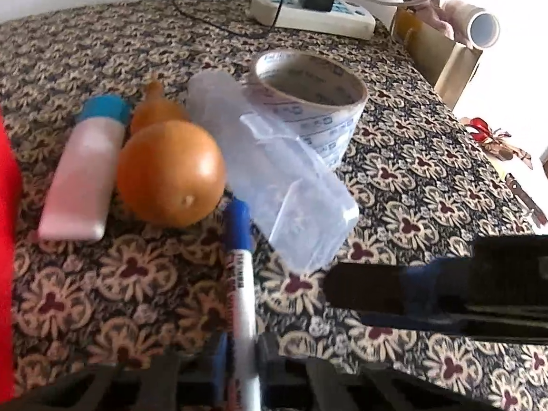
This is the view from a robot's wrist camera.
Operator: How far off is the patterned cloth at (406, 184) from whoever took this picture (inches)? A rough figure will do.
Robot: 10 inches
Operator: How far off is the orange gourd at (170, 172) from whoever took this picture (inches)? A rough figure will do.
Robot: 6 inches
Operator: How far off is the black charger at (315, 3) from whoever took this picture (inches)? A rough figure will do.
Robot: 14 inches
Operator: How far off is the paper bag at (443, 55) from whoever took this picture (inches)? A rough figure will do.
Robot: 15 inches
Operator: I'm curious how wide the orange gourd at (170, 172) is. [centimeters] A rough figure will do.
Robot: 6 centimeters
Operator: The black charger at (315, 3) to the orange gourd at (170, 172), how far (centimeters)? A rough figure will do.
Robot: 36 centimeters
